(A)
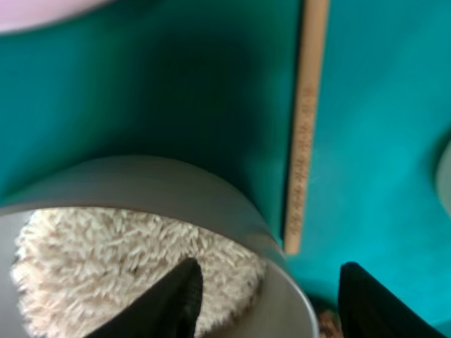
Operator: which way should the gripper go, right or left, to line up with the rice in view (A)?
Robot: left
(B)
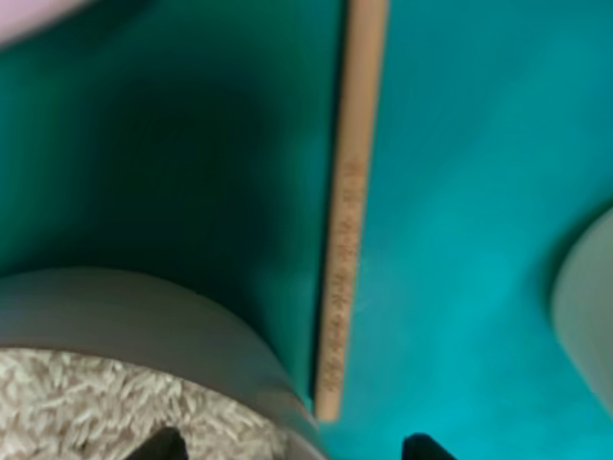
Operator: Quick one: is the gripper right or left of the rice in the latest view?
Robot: right
